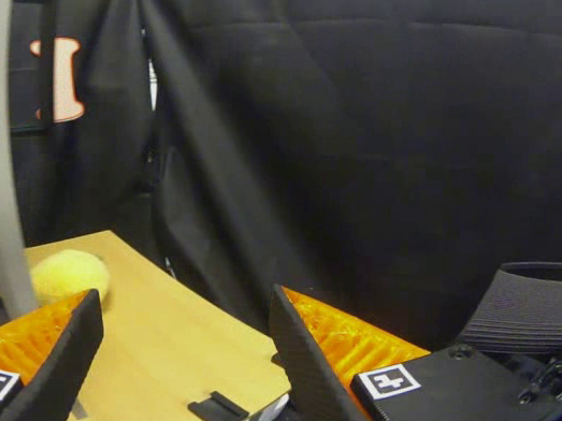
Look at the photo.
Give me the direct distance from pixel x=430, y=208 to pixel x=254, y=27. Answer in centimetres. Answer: The distance is about 66.5 cm.
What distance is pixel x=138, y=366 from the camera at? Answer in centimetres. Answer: Looks like 49.5 cm.
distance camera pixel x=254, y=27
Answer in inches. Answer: It's roughly 29.9 in from the lens.
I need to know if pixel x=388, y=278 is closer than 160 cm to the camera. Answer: Yes
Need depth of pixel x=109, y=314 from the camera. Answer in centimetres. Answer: About 60.0 cm from the camera.
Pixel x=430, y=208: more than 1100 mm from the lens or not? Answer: No
